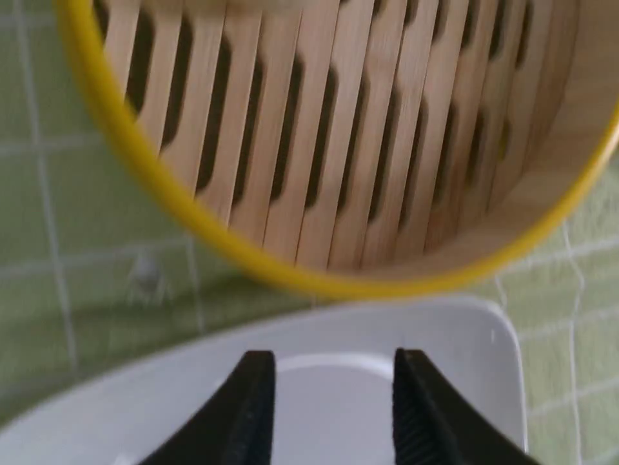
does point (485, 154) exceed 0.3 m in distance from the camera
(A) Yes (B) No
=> B
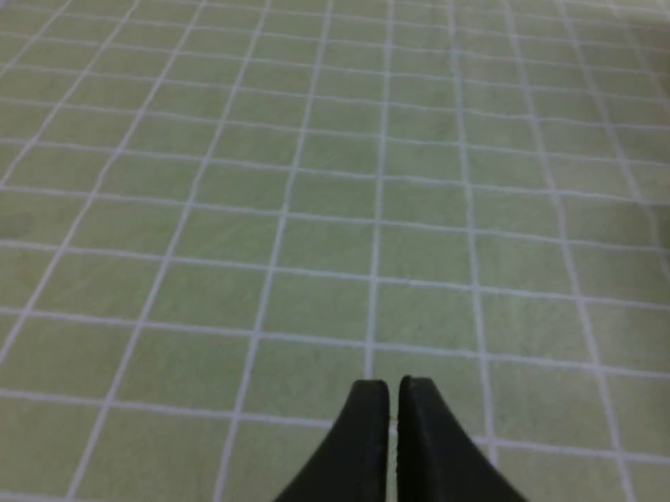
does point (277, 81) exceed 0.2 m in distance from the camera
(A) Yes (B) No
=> A
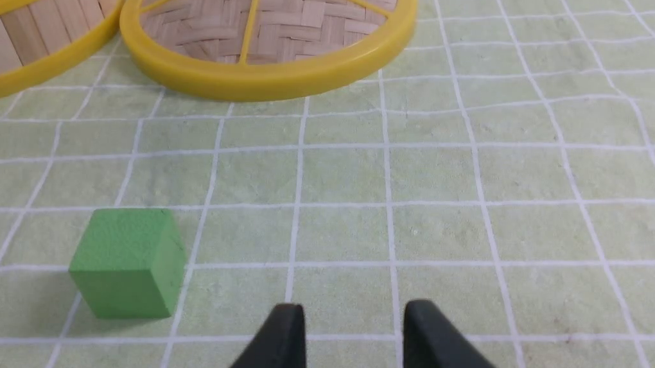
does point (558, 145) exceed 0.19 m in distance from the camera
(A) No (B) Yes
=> B
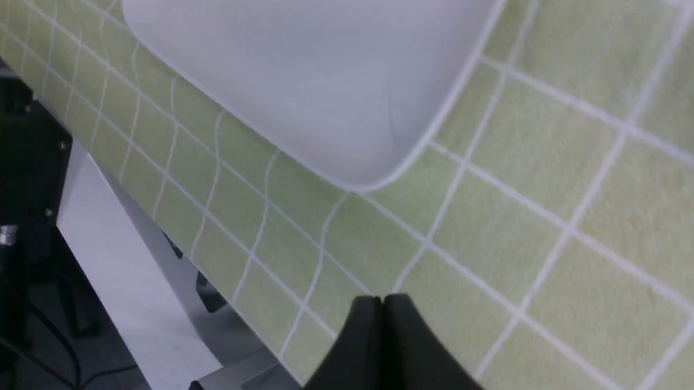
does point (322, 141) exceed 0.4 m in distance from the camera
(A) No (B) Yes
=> A
